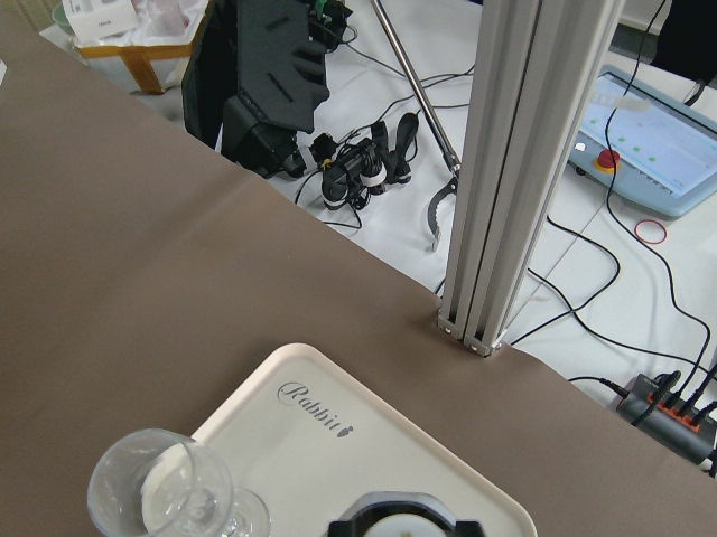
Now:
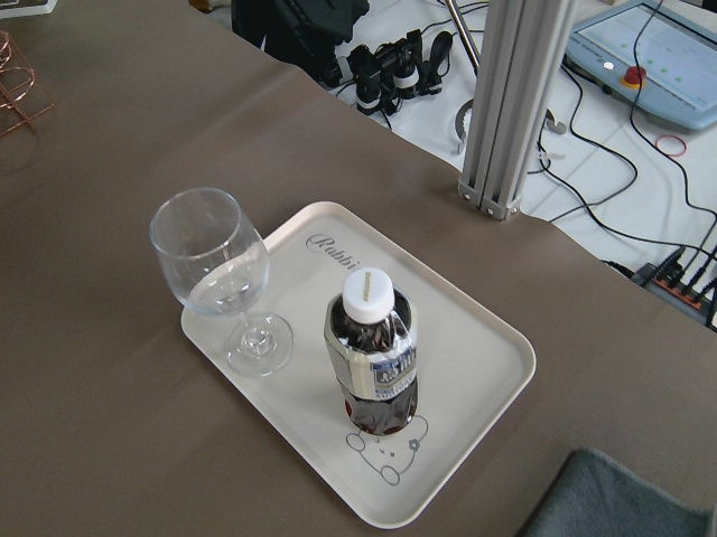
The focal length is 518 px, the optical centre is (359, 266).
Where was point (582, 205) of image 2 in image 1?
[566, 308]
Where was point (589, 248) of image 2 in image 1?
[577, 363]
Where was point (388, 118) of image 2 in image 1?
[357, 212]
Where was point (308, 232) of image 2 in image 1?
[279, 379]
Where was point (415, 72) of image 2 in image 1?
[382, 169]
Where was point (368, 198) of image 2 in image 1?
[341, 333]
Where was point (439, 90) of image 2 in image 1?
[408, 178]
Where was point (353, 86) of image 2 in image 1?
[318, 176]
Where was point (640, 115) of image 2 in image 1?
[616, 198]
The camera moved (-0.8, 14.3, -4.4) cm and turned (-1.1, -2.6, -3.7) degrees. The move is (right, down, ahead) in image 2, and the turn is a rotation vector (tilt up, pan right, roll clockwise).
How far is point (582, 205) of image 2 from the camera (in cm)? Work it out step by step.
Same point in image 1: (566, 308)
Lens distortion: small
Without the rotation = (566, 308) rotated by (1.1, 2.6, 3.7) degrees = (590, 313)
Shift in y = 313 - 205 = 108 px
Pixels from centre = 313 - 266 = 47 px
Depth = (focal length · move down - pixels from centre · move ahead) / shift = (518 · 14.3 - 47 · (-4.4)) / 108 = (7407.4 - (-206.8)) / 108 = 7614.2 / 108 = 70.5 cm
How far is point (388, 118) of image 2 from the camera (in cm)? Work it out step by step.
Same point in image 1: (357, 212)
Lens distortion: small
Without the rotation = (357, 212) rotated by (1.1, 2.6, 3.7) degrees = (384, 203)
Shift in y = 203 - 118 = 85 px
Pixels from centre = 203 - 266 = -63 px
Depth = (focal length · move down - pixels from centre · move ahead) / shift = (518 · 14.3 - (-63) · (-4.4)) / 85 = (7407.4 - 277.2) / 85 = 7130.2 / 85 = 83.9 cm
